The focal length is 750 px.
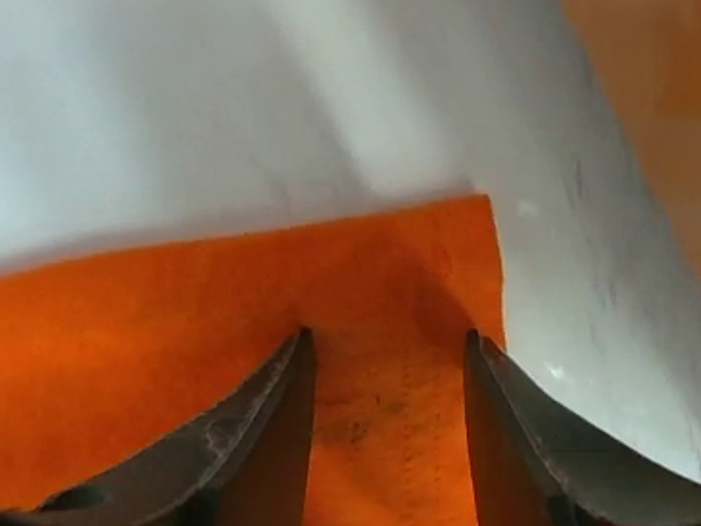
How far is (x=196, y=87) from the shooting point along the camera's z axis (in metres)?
0.140

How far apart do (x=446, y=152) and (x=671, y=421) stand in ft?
0.272

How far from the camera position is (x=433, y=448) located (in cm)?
15.8

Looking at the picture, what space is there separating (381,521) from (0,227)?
9.5cm

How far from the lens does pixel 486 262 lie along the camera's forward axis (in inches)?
6.02

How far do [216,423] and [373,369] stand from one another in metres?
0.056

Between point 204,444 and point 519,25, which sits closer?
point 204,444

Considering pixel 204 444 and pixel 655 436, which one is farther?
pixel 655 436

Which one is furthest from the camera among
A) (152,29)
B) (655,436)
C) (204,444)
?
(655,436)

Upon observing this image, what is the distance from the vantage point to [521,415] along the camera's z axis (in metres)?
0.098

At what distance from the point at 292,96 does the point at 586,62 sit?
61 mm

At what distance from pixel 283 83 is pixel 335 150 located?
0.016 meters

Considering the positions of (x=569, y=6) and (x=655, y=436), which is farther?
(x=655, y=436)

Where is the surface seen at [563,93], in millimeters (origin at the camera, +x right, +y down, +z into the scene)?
(44, -35, 151)

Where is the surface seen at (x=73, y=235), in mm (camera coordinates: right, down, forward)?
(-51, -5, 142)

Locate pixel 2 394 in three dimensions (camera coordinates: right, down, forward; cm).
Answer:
(-6.5, 2.5, 14.4)

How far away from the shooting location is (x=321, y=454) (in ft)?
0.505

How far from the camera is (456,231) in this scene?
0.151 m

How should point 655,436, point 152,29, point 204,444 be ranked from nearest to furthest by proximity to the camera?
point 204,444
point 152,29
point 655,436

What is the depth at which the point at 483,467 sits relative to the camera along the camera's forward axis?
11.7 centimetres

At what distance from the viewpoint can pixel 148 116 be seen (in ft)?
0.459

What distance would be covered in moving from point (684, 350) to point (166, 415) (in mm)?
114

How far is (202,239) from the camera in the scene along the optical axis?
145mm
